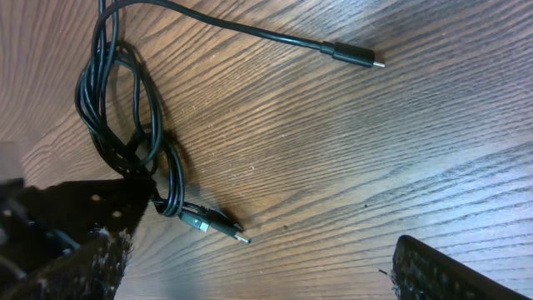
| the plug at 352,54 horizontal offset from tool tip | right 5 cm |
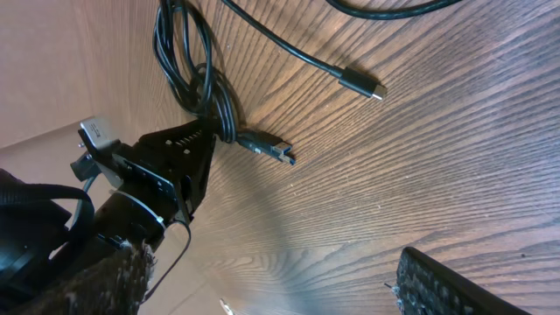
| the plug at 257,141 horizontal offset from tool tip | left 2 cm |
